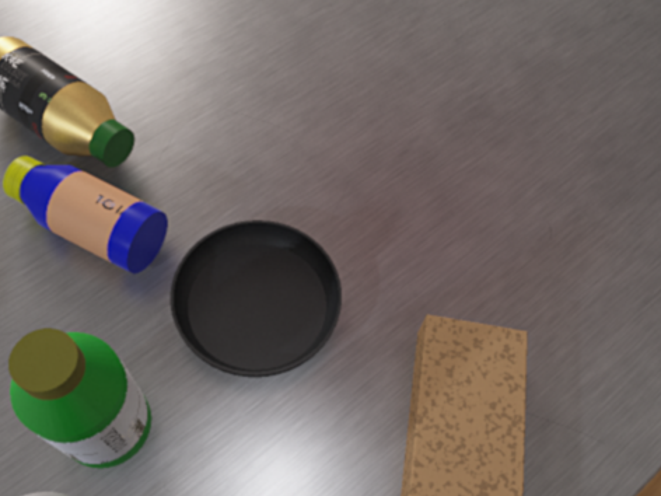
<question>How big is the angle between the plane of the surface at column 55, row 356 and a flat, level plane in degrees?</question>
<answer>0</answer>
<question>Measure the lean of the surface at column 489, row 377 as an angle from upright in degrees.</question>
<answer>90</answer>
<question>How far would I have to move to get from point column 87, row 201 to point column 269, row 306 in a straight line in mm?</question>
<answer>132</answer>
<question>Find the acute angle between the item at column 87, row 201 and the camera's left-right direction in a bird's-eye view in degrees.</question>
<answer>27</answer>
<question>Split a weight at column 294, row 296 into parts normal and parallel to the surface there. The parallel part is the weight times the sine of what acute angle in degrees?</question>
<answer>0</answer>
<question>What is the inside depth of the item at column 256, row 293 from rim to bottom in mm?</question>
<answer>17</answer>
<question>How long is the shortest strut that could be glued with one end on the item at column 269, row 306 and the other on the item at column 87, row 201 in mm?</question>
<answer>24</answer>
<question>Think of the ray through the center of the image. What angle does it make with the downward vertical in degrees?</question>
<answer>30</answer>
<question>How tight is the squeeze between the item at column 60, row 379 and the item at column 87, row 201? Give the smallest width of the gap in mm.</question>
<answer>66</answer>
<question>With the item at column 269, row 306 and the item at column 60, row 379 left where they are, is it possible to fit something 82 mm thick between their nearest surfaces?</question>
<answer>No</answer>
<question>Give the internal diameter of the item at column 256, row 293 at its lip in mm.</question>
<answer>105</answer>
